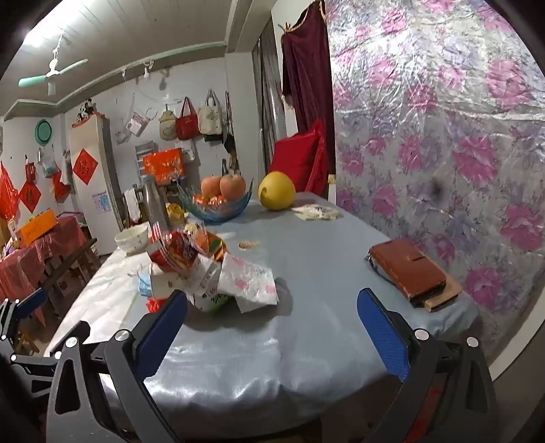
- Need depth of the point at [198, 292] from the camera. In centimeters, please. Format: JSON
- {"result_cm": 28.1}
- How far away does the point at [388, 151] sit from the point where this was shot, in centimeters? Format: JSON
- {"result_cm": 55.5}
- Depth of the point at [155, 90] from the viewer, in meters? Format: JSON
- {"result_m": 2.080}
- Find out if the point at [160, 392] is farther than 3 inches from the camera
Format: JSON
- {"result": true}
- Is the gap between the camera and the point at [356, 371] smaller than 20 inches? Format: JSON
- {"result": true}
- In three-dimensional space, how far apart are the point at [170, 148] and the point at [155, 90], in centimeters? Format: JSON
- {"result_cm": 96.4}
